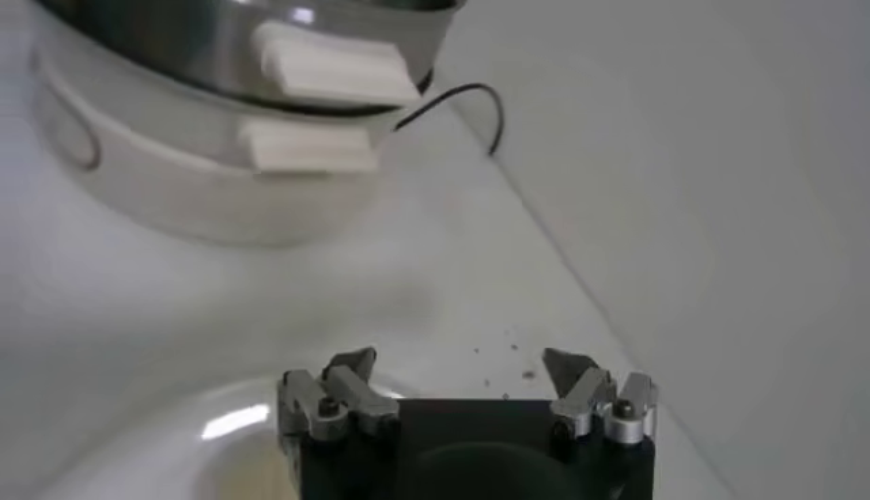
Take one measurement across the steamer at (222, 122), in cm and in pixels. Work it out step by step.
Physical span ≈ 27.3 cm
Edges: (37, 122), (398, 122)
Apparent span = 398 − 37 = 361 px
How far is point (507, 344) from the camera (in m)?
0.429
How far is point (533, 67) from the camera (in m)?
0.581
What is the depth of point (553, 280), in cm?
51.2
